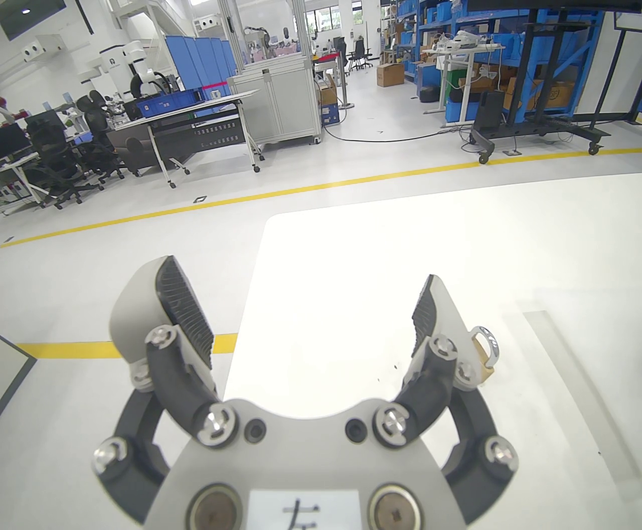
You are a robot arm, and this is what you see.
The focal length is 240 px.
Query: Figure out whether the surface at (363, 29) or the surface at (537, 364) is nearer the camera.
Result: The surface at (537, 364).
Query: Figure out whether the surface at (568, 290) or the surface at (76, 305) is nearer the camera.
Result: The surface at (568, 290).
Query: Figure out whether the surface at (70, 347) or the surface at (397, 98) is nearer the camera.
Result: The surface at (70, 347).
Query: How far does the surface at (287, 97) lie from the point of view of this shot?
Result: About 2.77 m.
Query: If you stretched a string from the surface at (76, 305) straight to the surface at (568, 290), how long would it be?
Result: About 2.38 m.
